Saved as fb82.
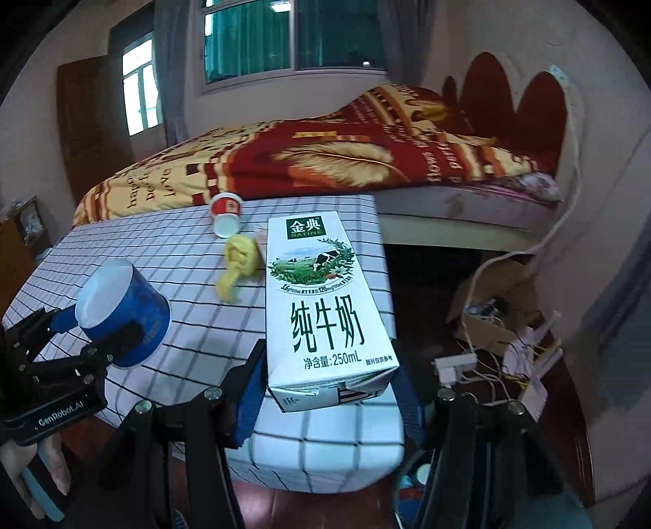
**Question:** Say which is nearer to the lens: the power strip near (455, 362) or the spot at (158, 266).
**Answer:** The spot at (158, 266) sits closer.

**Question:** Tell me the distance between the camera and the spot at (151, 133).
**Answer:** Maybe 2.051 m.

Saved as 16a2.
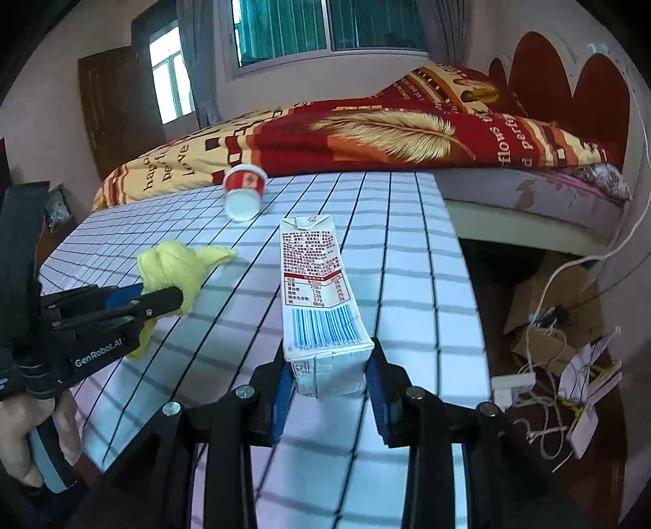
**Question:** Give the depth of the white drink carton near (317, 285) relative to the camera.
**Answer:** 0.125 m from the camera.

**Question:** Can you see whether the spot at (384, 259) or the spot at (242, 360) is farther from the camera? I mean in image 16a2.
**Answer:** Farther: the spot at (384, 259)

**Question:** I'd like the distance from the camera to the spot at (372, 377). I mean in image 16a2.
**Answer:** About 0.095 m from the camera.

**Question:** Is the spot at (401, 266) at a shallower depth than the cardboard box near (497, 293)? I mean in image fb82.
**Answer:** nope

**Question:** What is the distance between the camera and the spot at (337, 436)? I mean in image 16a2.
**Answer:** It's roughly 0.124 m from the lens.

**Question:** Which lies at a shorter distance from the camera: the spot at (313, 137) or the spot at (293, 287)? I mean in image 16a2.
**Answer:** The spot at (293, 287) is in front.

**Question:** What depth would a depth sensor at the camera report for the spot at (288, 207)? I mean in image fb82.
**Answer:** 0.536 m from the camera.

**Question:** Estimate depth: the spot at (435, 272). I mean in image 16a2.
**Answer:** The camera is 0.215 m from the spot at (435, 272).

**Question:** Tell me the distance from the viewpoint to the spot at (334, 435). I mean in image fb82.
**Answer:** It's 0.182 m away.

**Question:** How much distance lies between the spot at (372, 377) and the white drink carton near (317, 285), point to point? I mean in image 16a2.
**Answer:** 0.053 m

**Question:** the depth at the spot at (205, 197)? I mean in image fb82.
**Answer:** The camera is 0.599 m from the spot at (205, 197).

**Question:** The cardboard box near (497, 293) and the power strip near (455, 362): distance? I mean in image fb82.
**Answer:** The distance is about 0.395 m.

